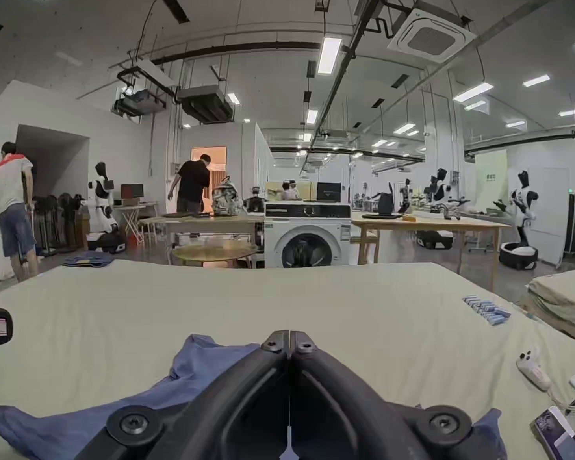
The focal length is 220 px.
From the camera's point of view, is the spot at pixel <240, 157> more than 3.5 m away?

Yes.

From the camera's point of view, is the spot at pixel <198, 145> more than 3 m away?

Yes.

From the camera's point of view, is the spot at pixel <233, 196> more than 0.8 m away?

Yes.

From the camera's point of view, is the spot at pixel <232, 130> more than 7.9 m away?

No.

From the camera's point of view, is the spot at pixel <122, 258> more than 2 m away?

Yes.

